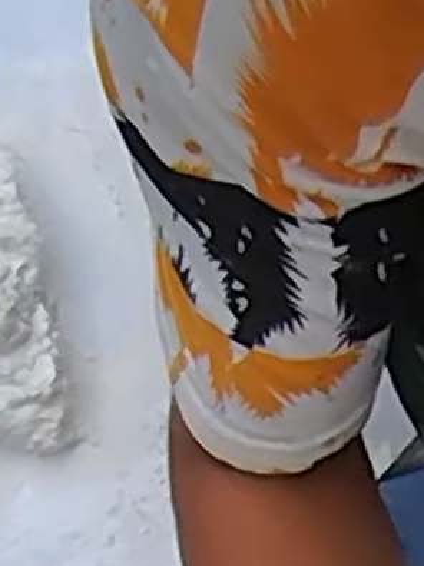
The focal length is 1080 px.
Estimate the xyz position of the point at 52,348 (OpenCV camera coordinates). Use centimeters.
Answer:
(-9.0, 3.7, 61.0)

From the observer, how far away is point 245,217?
305 mm

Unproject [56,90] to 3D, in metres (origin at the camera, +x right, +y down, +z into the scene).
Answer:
(-0.100, -0.123, 0.686)

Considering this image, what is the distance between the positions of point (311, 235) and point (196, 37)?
0.257ft

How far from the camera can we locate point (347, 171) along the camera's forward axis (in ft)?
0.921

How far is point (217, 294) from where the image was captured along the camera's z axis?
0.340 metres

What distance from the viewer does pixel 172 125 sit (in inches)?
11.10

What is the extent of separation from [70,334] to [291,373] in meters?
0.313

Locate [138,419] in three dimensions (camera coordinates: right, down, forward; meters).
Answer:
(-0.044, 0.080, 0.646)

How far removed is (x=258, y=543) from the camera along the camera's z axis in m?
0.400

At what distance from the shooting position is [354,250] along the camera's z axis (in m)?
0.316

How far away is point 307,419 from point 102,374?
0.290m

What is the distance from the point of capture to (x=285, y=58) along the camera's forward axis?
0.244 meters

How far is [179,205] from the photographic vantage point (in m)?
0.311

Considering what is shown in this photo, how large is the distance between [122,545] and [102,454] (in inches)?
2.04

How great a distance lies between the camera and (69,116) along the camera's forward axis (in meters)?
0.672
